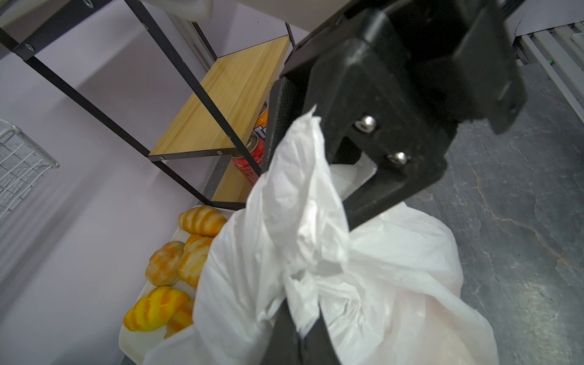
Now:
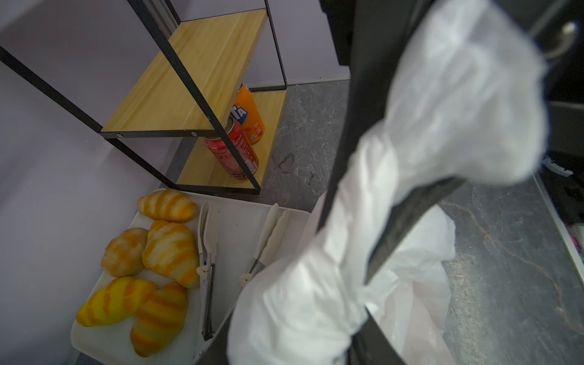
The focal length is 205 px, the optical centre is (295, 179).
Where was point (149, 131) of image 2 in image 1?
[184, 152]
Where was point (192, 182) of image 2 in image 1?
[224, 199]
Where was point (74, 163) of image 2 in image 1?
[130, 184]
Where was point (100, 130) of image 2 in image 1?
[148, 155]
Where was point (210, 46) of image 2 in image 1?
[239, 75]
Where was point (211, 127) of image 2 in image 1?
[232, 145]
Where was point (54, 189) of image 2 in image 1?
[114, 205]
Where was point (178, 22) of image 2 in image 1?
[215, 58]
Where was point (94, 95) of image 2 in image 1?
[148, 126]
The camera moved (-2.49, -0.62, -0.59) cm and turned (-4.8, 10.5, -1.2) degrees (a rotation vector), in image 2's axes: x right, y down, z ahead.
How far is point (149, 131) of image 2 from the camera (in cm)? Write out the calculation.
Same point in image 1: (184, 152)
Lens distortion: small
Corrected for the turn = (184, 152) rotated by (4.8, -10.5, 1.2) degrees = (128, 126)
Disparity in x = 128 - 149 = -21 px
Pixels from centre = 128 - 295 = -167 px
Depth = (focal length · move right - pixels from centre · move ahead) / disparity = (205 · (-2.49) - (-167) · (-0.59)) / (-21) = (-510.45 - 98.53) / (-21) = -608.98 / (-21) = 29.0 cm
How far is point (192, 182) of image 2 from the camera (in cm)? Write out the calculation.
Same point in image 1: (224, 199)
Lens distortion: small
Corrected for the turn = (224, 199) rotated by (4.8, -10.5, 1.2) degrees = (179, 181)
Disparity in x = 179 - 192 = -13 px
Pixels from centre = 179 - 295 = -116 px
Depth = (focal length · move right - pixels from centre · move ahead) / disparity = (205 · (-2.49) - (-116) · (-0.59)) / (-13) = (-510.45 - 68.44) / (-13) = -578.89 / (-13) = 44.5 cm
